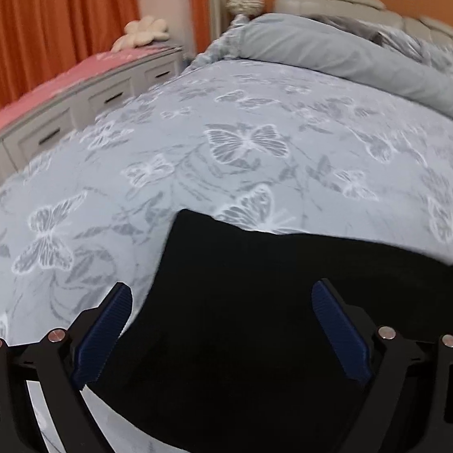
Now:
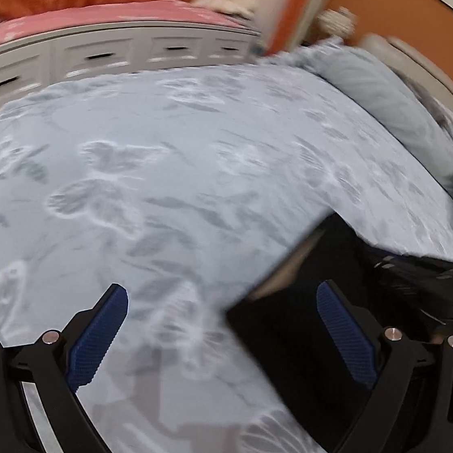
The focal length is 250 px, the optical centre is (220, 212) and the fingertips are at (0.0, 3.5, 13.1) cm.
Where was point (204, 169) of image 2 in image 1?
[116, 194]
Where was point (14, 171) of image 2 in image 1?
out of view
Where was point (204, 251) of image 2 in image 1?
[120, 259]
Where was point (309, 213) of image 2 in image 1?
[220, 186]
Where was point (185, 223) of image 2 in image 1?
[104, 242]
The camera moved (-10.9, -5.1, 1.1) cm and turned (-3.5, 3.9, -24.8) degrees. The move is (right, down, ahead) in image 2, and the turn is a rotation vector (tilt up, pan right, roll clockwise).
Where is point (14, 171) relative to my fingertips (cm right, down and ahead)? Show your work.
Same point in image 1: out of view, so can't triangulate
Depth by eye ≈ 20.1 cm
Right of the camera ≈ -22.5 cm
Down from the camera ≈ -4.6 cm
Offset = (right, down, depth) - fingertips = (-22.5, -4.6, 20.1) - (0.0, 3.5, 13.1) = (-22.5, -8.1, 7.0) cm
Would closing now pinch that exact spot? no
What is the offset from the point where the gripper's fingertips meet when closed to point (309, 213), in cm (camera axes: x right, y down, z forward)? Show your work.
Same point in image 1: (220, 186)
Lens distortion: small
Corrected for the turn = (220, 186) rotated by (3.5, -3.9, 24.8) degrees = (218, 170)
Disparity in x = 218 - 309 = -91 px
Pixels from centre = 218 - 220 = -2 px
Depth = (focal length * move right - pixels from centre * move ahead) / disparity = (250 * (-10.9) - (-2) * 1.1) / (-91) = (-2725 - (-2.2)) / (-91) = -2722.8 / (-91) = 29.9 cm
Right of the camera ≈ 11.1 cm
Down from the camera ≈ 0.1 cm
Offset = (right, down, depth) - fingertips = (11.1, 0.1, 29.9) - (0.0, 3.5, 13.1) = (11.1, -3.4, 16.8) cm
Would closing now pinch that exact spot? no
